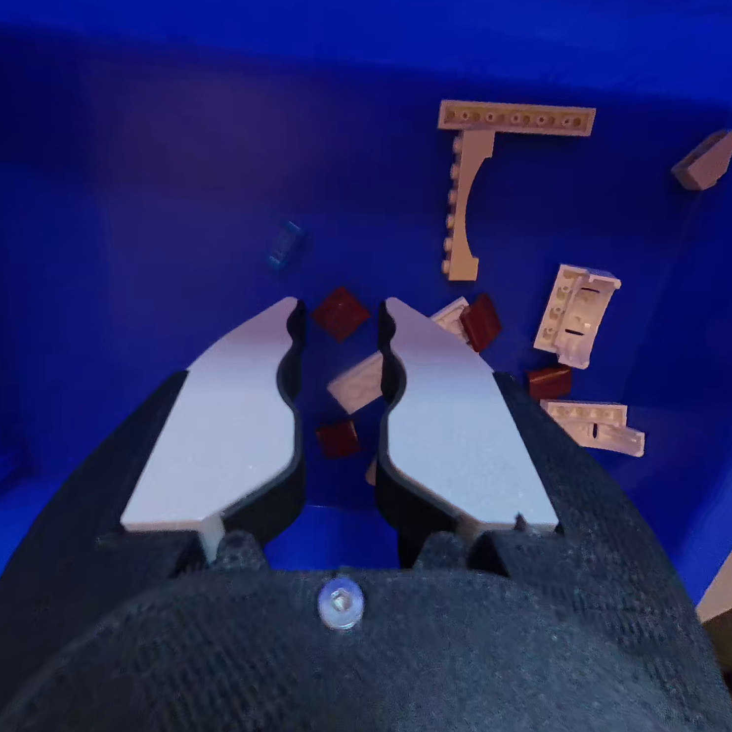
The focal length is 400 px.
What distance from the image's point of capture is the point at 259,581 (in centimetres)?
5.4

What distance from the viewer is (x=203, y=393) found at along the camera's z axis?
8.7cm

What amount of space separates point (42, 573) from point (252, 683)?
0.115 ft

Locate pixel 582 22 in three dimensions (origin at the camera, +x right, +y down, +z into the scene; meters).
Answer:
(0.050, -0.080, 0.088)

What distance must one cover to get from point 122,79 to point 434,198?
11.0 centimetres

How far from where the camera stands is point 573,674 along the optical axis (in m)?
0.049

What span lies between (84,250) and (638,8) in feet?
0.585

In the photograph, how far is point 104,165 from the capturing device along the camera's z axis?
12.8 centimetres

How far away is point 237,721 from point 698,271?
6.81 inches

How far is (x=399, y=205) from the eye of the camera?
137 mm

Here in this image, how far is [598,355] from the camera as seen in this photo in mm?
165

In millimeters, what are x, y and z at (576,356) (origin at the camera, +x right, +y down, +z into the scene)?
(75, -5, 149)

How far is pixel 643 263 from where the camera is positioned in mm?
149

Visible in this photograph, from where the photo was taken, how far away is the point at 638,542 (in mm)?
66

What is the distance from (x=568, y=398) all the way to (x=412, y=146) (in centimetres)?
11.8

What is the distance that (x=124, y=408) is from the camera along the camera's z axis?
171mm

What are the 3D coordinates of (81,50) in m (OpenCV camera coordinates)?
(-0.091, -0.101, 0.112)

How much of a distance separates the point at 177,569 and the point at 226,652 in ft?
0.052
